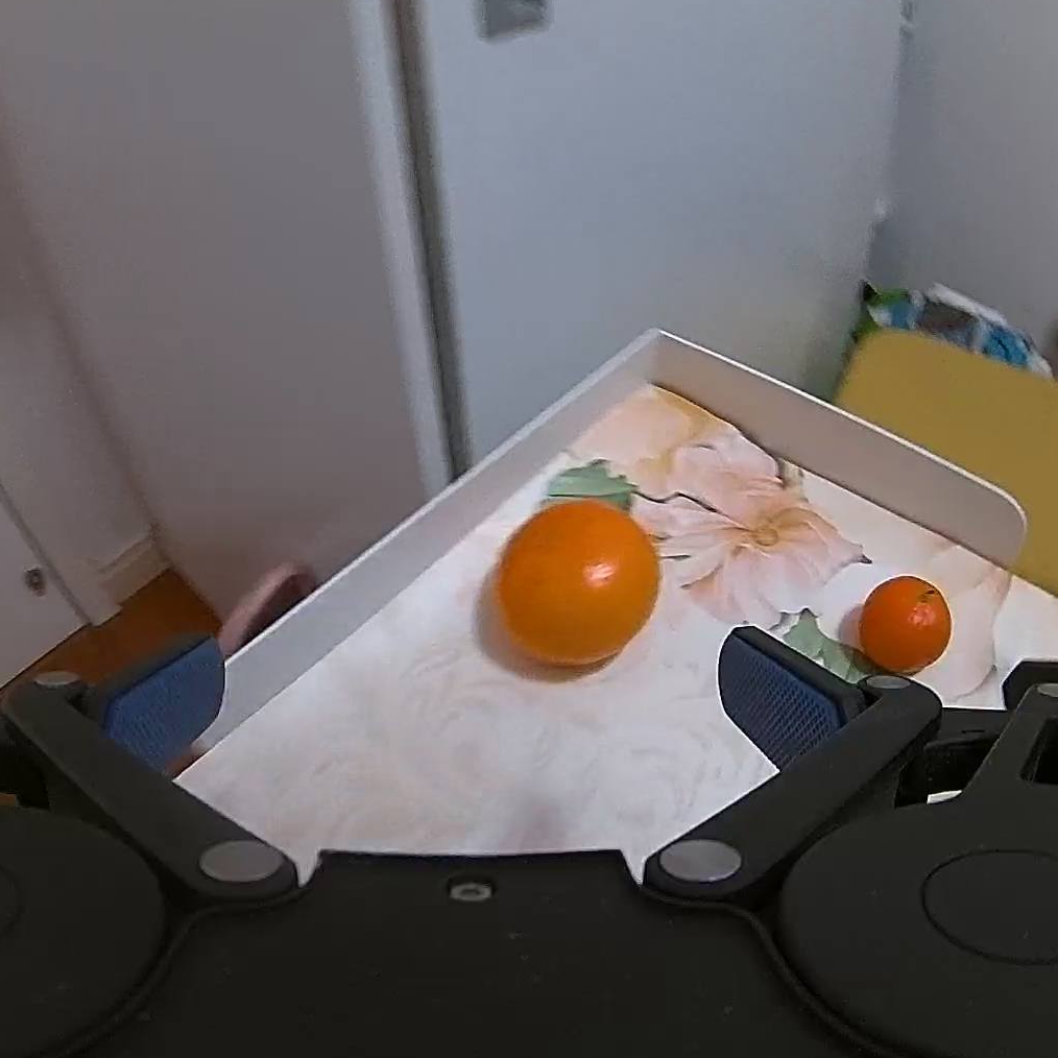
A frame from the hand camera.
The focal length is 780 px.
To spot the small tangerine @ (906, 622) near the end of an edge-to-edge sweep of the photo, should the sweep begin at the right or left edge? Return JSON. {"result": "left"}
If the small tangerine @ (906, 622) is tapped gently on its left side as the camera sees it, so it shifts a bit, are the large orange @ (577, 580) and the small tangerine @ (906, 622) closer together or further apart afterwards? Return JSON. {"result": "further apart"}
